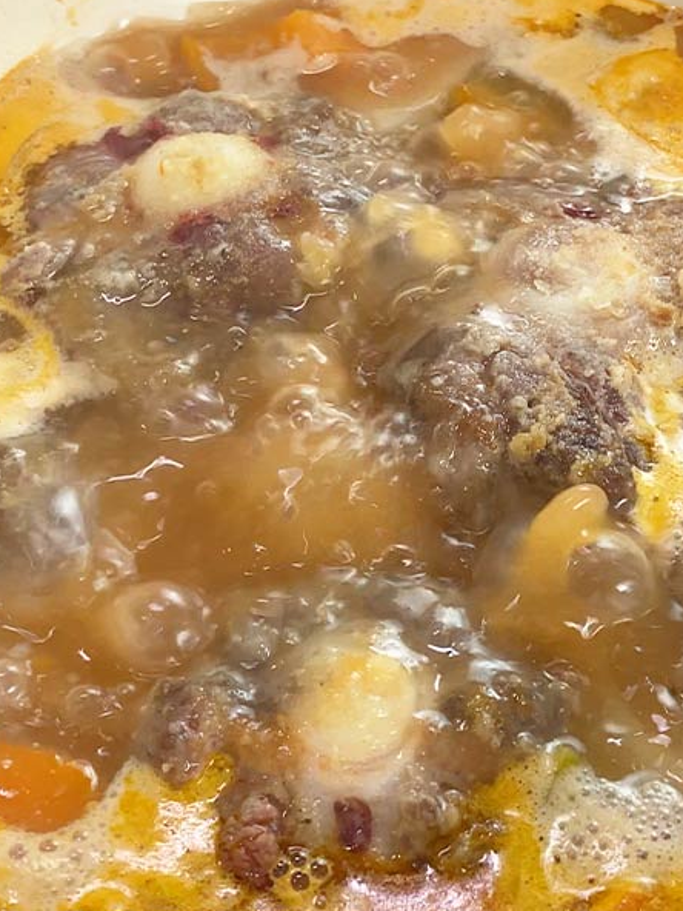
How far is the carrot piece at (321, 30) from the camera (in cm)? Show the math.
Edge pixels: (280, 22), (365, 50)
Real size ≈ 2.3 cm
Size in pixels = sqrt((365 - 280)^2 + (50 - 22)^2) = 89 px
Focal length ≈ 1740 px
Distance from the camera = focal length * real size / size in pixels = 1740 * 2.3 / 89 = 45.0 cm
